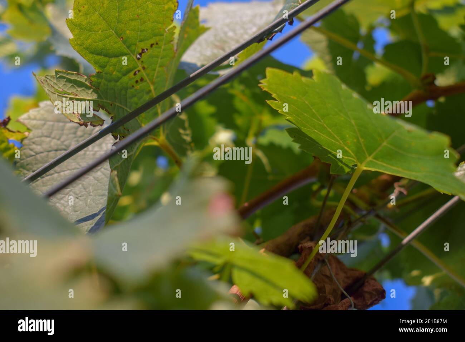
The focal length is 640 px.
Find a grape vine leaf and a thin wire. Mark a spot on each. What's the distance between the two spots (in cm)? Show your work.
Grape vine leaf: pixel (167, 227), depth ≈ 27.4 cm
Thin wire: pixel (409, 239), depth ≈ 43.9 cm
Gap across the image ≈ 15.0 cm
Depth gap = 43.9 - 27.4 = 16.5 cm
Straight-line distance = sqrt(gap across the image^2 + depth gap^2) = sqrt(15.0^2 + 16.5^2) = 22.3 cm
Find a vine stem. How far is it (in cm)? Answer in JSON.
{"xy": [336, 214], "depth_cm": 41.9}
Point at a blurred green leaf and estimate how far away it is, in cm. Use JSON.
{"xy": [258, 272], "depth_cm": 29.7}
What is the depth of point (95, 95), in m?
0.458
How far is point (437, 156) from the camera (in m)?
0.390
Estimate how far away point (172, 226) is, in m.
0.273
